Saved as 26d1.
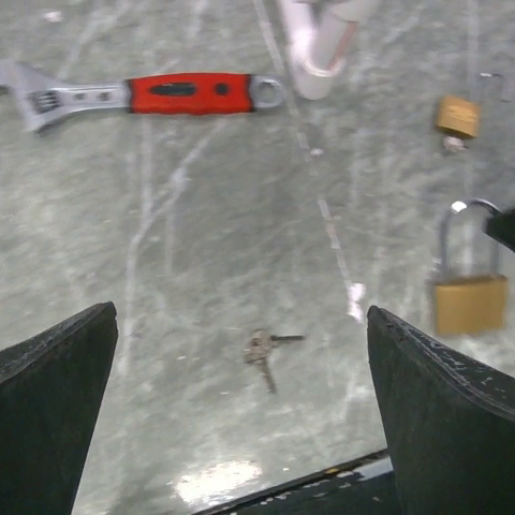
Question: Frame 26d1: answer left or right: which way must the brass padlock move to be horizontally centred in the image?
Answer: Left

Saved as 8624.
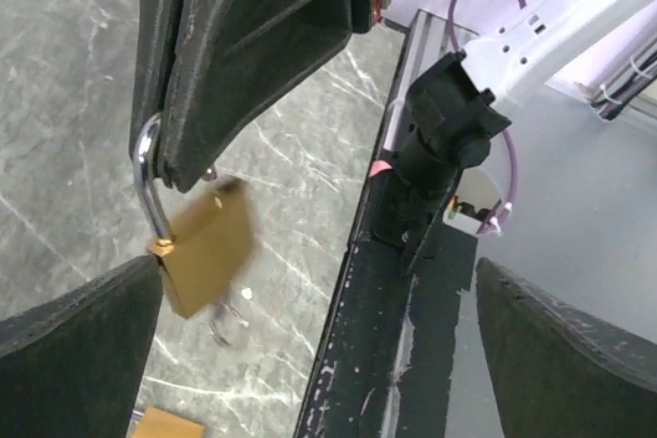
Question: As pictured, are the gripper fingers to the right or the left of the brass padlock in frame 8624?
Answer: Right

